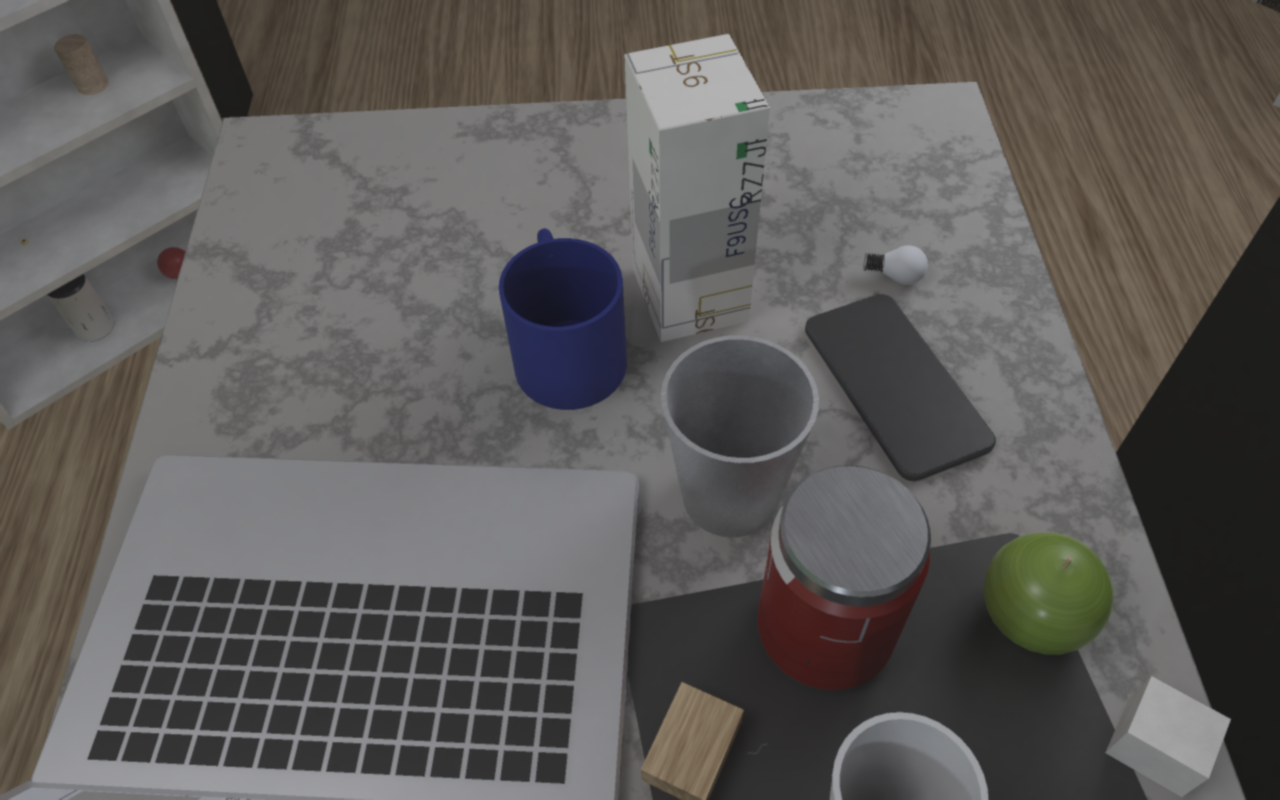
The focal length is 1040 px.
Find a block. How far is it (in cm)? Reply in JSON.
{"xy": [692, 744], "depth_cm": 56.2}
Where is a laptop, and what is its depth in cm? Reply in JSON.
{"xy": [355, 637], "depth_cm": 61.1}
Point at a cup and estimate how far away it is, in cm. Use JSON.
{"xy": [737, 420], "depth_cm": 66.3}
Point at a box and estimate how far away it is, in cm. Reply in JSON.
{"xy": [694, 182], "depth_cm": 63.5}
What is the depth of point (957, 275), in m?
0.783
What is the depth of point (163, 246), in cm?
193.9
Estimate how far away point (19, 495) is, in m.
1.666
